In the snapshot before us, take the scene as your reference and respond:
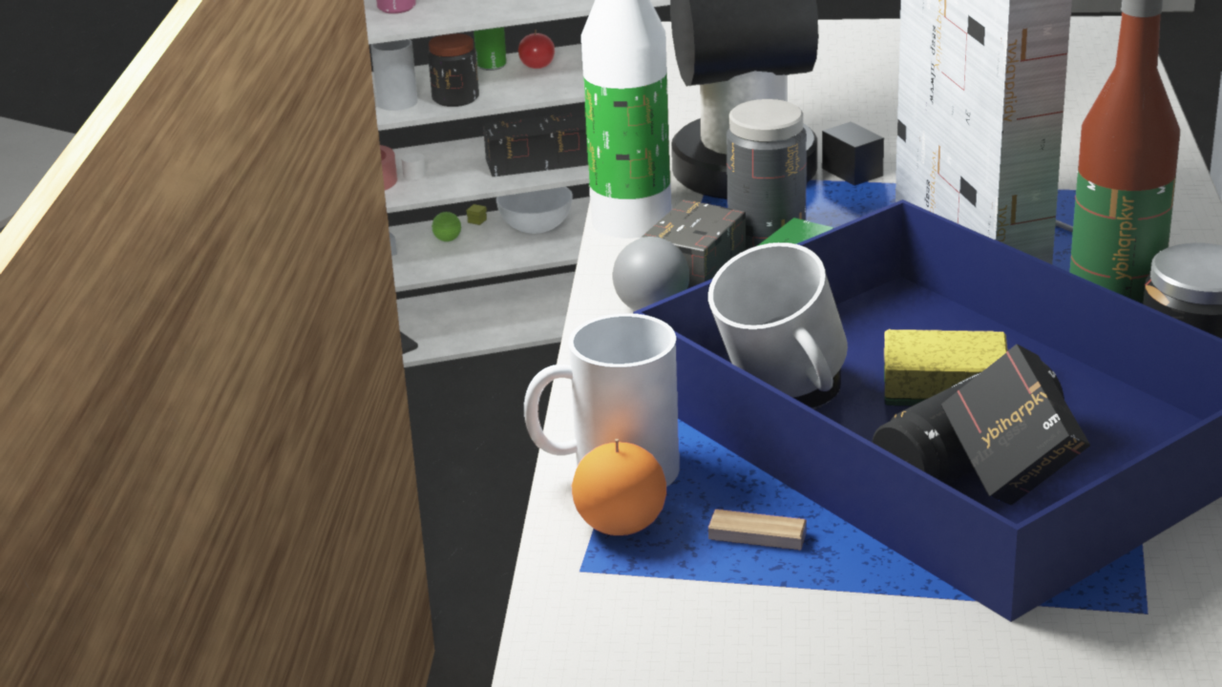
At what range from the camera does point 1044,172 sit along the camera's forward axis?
5.482 ft

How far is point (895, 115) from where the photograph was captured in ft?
6.84

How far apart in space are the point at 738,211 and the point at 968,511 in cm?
53.1

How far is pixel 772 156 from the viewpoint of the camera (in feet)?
5.80

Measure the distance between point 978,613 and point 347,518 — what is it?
1.09 metres

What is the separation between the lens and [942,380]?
1.56 m

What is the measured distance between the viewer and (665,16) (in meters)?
5.05

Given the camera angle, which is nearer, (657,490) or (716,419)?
(657,490)

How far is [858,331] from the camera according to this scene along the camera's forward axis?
1.69 meters

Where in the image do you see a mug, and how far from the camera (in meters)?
(773, 297), 1.581 meters

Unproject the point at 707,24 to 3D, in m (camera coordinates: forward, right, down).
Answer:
(1.846, 0.089, -0.294)

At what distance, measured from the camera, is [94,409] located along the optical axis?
146.4cm

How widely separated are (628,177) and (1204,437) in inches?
24.49

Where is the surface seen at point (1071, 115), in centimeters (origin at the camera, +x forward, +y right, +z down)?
(206.4, 47.4, -23.4)

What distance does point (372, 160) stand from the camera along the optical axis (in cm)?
243.3

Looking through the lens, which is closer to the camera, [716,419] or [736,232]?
[716,419]

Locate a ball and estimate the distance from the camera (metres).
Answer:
[649, 272], 1.690 metres

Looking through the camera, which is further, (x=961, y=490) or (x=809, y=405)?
(x=809, y=405)

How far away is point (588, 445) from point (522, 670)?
0.22 metres
